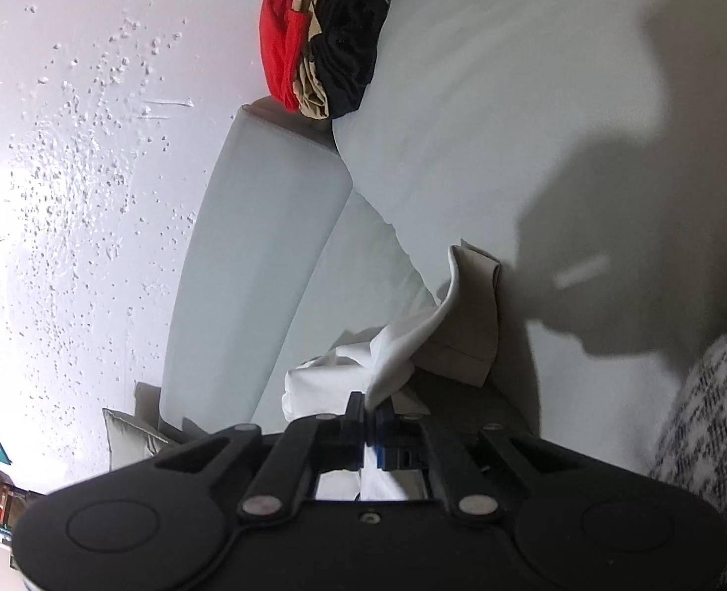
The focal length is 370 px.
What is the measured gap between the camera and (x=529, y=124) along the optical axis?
0.17 metres

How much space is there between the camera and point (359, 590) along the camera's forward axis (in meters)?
0.04

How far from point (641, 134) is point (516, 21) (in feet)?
0.40

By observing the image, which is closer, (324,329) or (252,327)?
(324,329)

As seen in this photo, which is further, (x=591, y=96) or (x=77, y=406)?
(x=77, y=406)

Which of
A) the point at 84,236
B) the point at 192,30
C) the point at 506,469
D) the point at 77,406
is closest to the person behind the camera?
the point at 506,469

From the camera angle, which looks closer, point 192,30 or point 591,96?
point 591,96

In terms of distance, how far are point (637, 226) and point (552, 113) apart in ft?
0.24

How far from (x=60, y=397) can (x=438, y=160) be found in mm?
1325

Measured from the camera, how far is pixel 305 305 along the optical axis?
665mm

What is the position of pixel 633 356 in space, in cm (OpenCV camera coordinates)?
(10.7, 2.3, 11.7)

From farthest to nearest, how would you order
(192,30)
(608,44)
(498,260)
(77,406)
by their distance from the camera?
(77,406), (192,30), (498,260), (608,44)

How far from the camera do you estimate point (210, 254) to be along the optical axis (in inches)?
27.13

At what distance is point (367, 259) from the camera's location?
1.628ft

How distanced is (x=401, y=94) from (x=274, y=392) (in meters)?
0.59

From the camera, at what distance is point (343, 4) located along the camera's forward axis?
0.37 metres

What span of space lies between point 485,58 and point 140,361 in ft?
3.50

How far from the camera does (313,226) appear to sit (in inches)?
25.02

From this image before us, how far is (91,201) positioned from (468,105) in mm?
807

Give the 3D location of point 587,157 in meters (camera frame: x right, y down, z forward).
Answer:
(0.098, -0.063, 0.133)

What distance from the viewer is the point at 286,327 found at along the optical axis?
0.74m

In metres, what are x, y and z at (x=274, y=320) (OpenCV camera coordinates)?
(-0.181, 0.049, 0.731)

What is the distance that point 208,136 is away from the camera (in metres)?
0.66
